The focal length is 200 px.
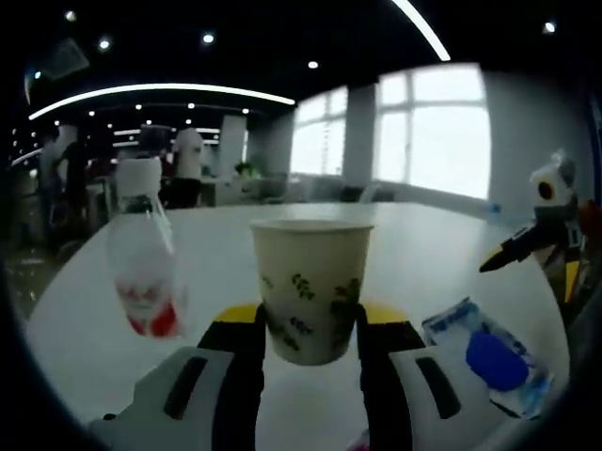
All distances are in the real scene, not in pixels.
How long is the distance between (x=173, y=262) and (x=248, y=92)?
4.119 meters

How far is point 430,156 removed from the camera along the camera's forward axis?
2.074 m

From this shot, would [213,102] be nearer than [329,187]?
No

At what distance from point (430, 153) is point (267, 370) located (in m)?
2.649

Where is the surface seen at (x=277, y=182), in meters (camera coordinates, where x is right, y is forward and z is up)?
(-0.486, 3.040, 0.576)

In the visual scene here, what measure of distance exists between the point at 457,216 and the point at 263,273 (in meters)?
1.642

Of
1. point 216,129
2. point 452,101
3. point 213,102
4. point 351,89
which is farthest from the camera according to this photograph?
point 216,129

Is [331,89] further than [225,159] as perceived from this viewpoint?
No

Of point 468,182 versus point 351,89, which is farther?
point 351,89

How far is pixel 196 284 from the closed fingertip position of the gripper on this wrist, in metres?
0.218

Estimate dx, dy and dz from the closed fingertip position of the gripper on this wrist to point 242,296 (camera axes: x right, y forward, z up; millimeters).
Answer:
(-90, 126, -55)

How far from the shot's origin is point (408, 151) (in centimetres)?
232.2

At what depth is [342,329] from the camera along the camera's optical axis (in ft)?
0.307

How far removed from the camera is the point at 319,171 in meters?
3.786

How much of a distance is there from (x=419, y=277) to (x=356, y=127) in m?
3.121

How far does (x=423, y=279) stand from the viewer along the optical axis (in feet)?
1.058

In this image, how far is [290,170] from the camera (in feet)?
15.038

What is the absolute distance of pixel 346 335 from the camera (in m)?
0.098

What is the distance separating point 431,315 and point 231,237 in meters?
0.457

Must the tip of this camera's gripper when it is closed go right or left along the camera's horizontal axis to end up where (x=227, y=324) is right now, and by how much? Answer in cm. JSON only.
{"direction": "left", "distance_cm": 3.7}

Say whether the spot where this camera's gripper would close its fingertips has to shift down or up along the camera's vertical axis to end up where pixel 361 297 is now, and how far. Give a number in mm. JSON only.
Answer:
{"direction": "down", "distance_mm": 63}

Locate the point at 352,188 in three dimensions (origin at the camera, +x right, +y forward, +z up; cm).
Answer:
(55.9, 255.2, 41.2)

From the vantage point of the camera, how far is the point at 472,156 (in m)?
1.607

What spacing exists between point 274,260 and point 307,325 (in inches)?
1.42

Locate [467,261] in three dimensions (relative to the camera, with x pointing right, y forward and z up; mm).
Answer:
(417, 400, -111)

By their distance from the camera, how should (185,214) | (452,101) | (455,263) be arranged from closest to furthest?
1. (455,263)
2. (185,214)
3. (452,101)

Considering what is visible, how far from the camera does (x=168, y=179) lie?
201.0cm
